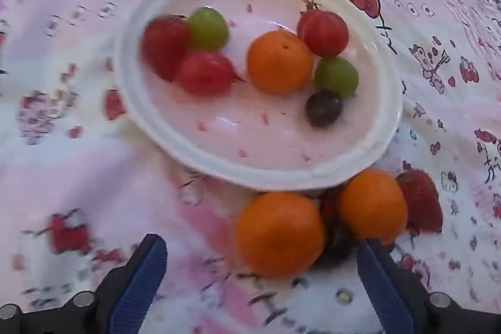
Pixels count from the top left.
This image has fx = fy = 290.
- Splitting the image with a vertical line between the strawberry at (424, 212) and the orange at (278, 229), is the orange at (278, 229) in the right or left part?
- Left.
- Moving from the orange at (278, 229) to the strawberry at (424, 212), does the horizontal pixel coordinate increase?
- Yes.
- Which of the orange at (278, 229) or the plate at (247, 137) would be the wrong answer to 'which is smaller in real life?'
- The plate.
